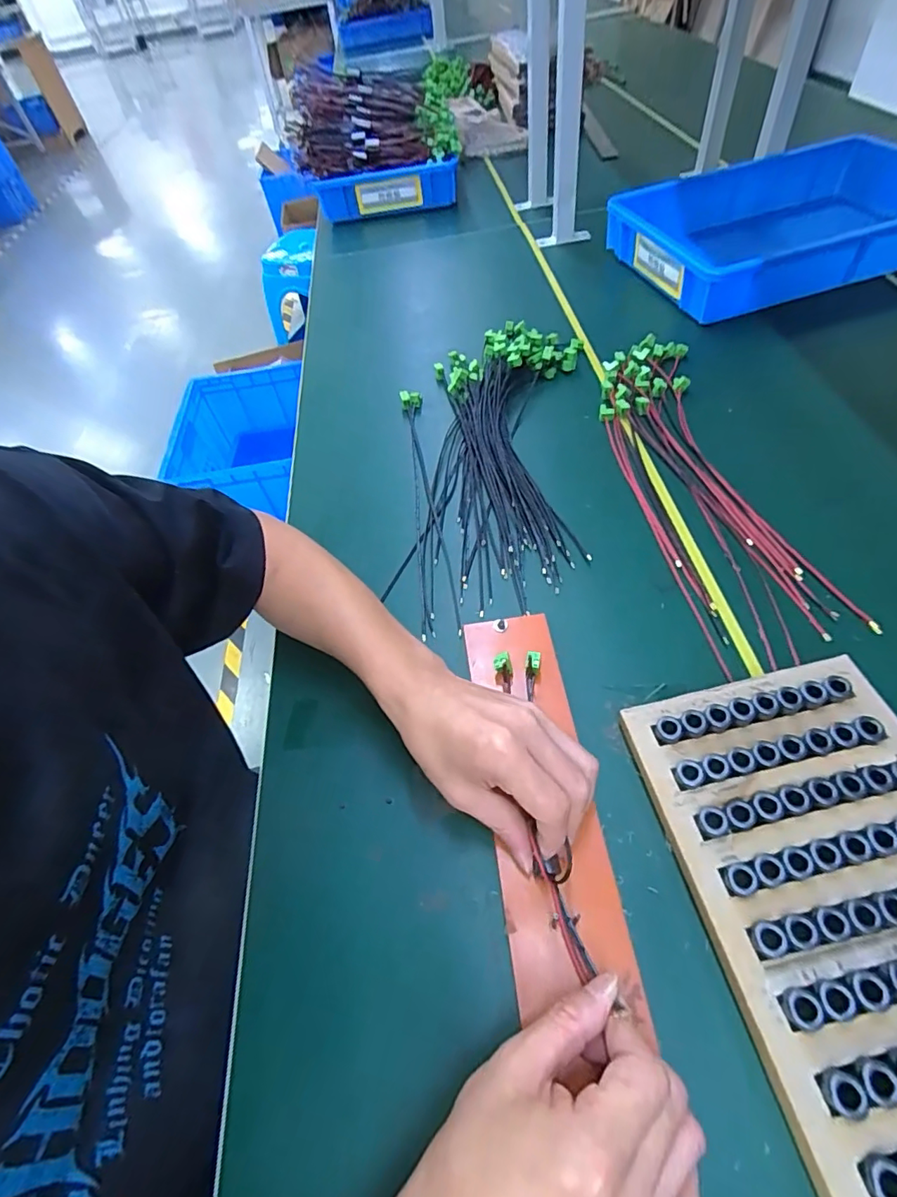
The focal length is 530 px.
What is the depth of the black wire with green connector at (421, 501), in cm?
57.5
